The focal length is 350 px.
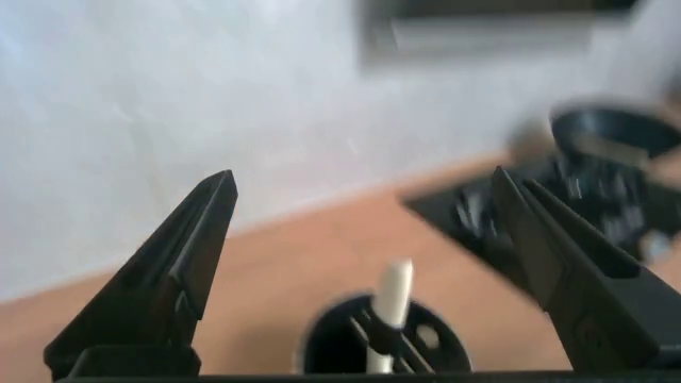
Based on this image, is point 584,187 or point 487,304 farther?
point 584,187

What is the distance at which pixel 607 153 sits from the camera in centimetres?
93.7

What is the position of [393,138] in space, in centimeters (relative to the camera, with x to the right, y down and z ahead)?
(13.7, -14.1, 87.3)

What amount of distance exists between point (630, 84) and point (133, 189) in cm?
165.2

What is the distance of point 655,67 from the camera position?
130.2 centimetres

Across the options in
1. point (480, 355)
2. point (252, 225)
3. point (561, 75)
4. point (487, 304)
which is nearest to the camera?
point (480, 355)

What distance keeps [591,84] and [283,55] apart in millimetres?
1162

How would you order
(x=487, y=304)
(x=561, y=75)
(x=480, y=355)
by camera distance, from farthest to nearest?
(x=561, y=75) > (x=487, y=304) > (x=480, y=355)

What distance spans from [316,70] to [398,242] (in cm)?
39.4

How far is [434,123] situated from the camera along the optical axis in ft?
3.057

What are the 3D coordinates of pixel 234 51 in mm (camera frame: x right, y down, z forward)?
(-170, -237, 575)

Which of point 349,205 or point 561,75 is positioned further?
point 561,75

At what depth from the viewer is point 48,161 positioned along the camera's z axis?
0.514 m

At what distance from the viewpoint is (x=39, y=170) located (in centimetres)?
51.5

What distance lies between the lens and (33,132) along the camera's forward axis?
0.488 m

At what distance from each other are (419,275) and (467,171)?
1.645 ft

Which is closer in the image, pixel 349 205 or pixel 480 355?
pixel 480 355

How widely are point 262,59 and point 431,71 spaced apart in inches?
16.59

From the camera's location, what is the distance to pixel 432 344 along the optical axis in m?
0.307

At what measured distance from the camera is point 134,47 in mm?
502

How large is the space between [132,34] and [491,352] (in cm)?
70.3

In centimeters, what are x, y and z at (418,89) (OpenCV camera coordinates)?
(19.2, -25.2, 83.4)

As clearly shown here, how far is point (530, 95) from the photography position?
111.2 cm
